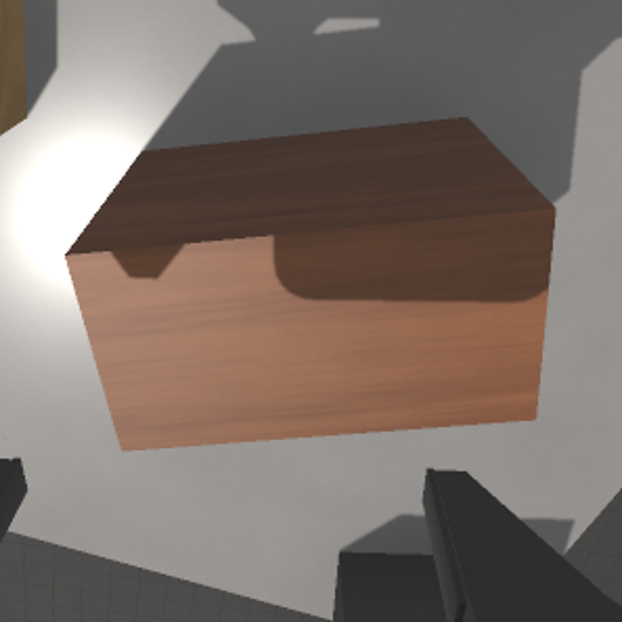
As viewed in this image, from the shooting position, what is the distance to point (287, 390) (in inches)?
5.33

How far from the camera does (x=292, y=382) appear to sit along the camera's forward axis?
0.441 feet

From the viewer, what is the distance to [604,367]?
0.715 ft

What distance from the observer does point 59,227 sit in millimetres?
192

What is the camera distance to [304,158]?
0.527 feet

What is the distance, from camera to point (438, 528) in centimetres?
8.5

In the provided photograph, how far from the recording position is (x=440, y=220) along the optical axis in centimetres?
11.9
